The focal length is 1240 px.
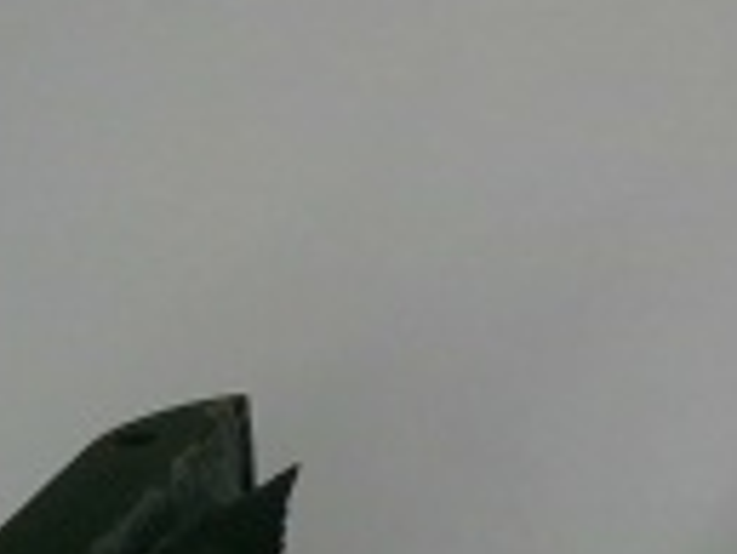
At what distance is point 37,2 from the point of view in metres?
0.272

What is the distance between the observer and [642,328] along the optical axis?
21.5 centimetres

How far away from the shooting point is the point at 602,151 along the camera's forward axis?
0.794ft

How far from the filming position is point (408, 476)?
200 millimetres

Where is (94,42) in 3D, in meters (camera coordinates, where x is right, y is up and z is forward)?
(-0.052, 0.045, 0.264)

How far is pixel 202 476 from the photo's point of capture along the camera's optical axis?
9.1 centimetres

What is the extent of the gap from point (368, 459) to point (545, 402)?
3.1 cm

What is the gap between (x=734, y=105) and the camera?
0.248m

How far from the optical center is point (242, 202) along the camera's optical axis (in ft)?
0.777

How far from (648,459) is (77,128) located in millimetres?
125

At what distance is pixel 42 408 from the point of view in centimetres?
21.1

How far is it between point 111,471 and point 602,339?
5.49 inches

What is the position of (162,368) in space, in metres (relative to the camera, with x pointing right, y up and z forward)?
(-0.033, -0.016, 0.215)

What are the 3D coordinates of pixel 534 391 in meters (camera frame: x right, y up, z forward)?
(0.028, -0.019, 0.208)

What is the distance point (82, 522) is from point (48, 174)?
171mm

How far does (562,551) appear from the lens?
0.624 feet

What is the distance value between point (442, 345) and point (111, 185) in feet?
0.228
